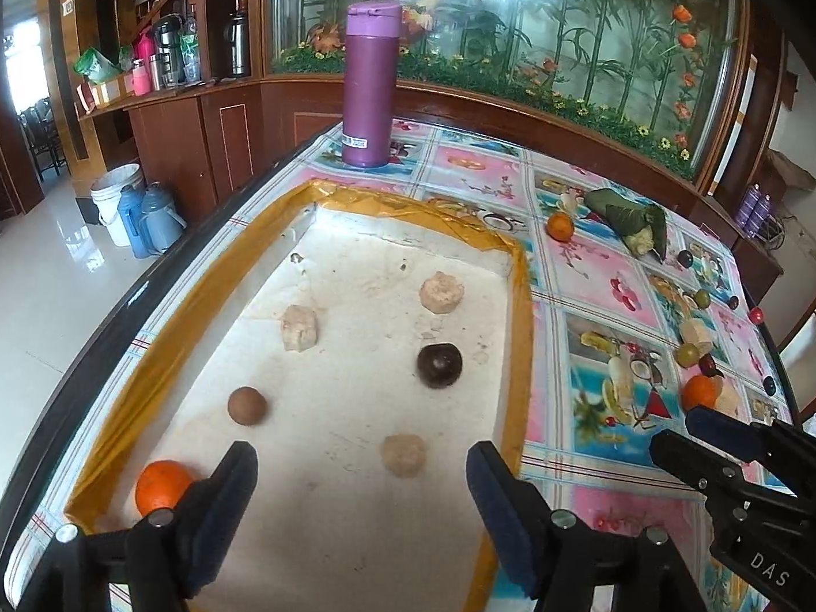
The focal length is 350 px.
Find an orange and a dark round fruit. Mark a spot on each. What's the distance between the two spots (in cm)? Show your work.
Orange: at (162, 482), depth: about 13.6 cm
Dark round fruit: at (438, 359), depth: about 19.6 cm
Offset across the image: about 14.5 cm
Depth offset = 19.6 - 13.6 = 6.0 cm
Total distance = sqrt(offset across the image^2 + depth offset^2) = sqrt(14.5^2 + 6.0^2) = 15.7 cm
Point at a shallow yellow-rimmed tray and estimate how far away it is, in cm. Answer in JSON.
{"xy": [358, 575], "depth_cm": 14.3}
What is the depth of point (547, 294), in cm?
26.9
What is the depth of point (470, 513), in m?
0.163
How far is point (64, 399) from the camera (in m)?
0.183
